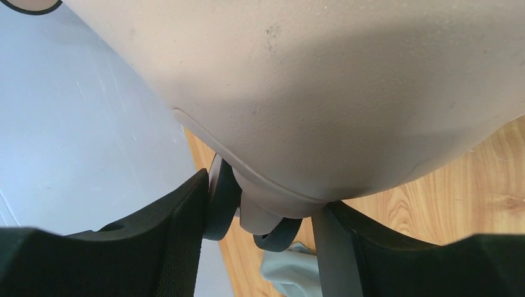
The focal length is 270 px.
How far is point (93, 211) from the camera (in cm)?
33.7
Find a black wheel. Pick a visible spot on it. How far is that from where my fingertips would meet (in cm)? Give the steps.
Where the fingertips would meet: pixel (265, 184), depth: about 14.9 cm
Black wheel: pixel (225, 189), depth: about 11.0 cm
Forward = object depth - fingertip depth = 11.0 - 14.9 = -3.9 cm
Right of the fingertips: about -1.7 cm
Down from the fingertips: about -0.3 cm
Total distance = sqrt(forward^2 + right^2 + down^2) = sqrt((-3.9)^2 + (-1.7)^2 + (-0.3)^2) = 4.3 cm
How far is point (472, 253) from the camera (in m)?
0.04
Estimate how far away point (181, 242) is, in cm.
8.4
